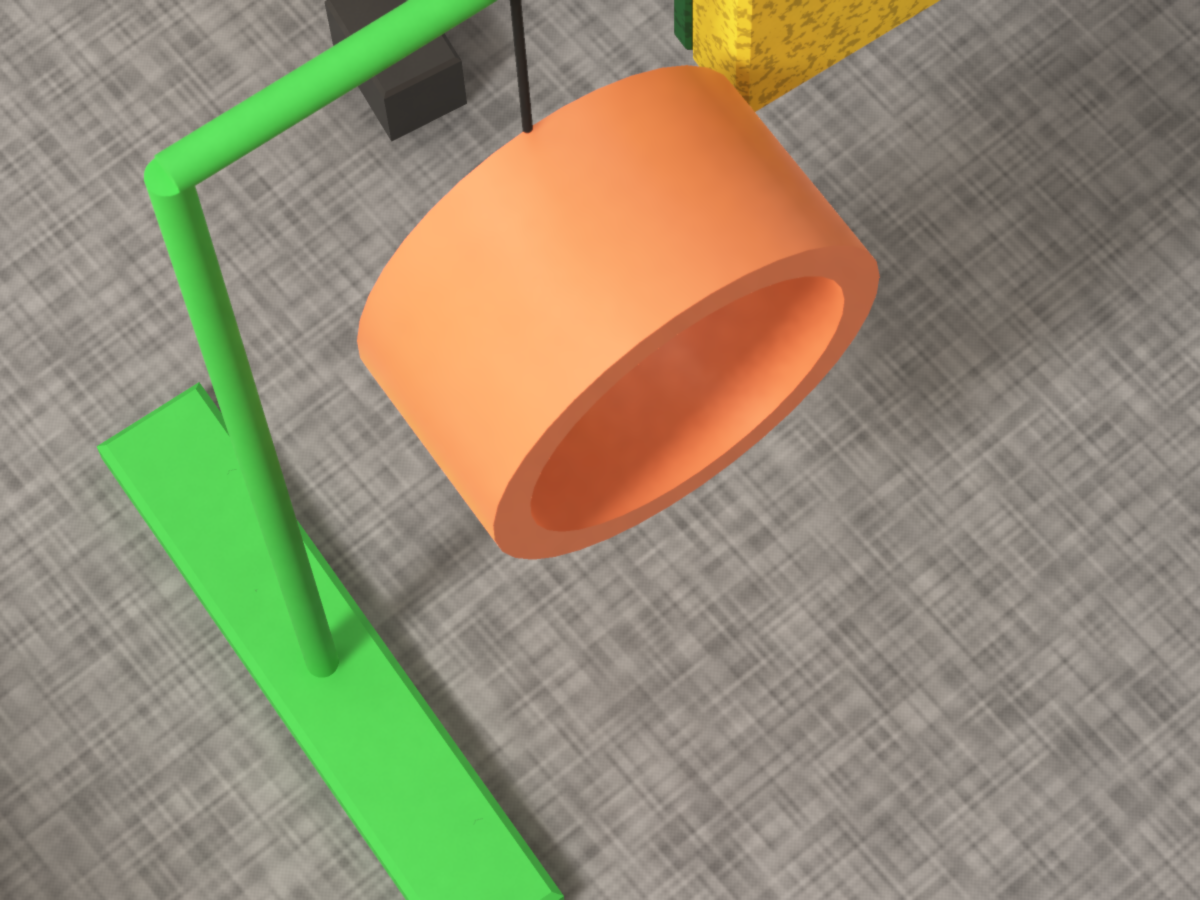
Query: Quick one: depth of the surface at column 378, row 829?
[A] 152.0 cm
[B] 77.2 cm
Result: B
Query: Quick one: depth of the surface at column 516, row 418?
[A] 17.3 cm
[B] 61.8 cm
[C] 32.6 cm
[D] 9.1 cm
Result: B
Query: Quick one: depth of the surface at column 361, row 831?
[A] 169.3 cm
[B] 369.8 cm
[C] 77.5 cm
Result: C
